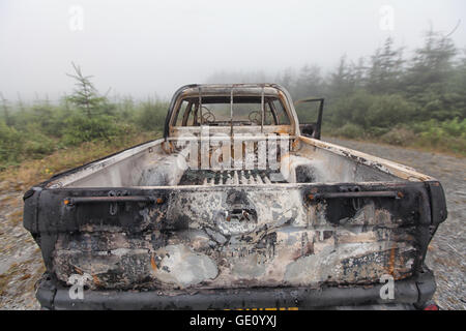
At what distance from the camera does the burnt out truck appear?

Close to 1.002 meters.

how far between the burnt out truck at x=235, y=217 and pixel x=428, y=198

Close to 0.750 meters.

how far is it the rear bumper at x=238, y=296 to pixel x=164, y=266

Just about 0.318 meters.

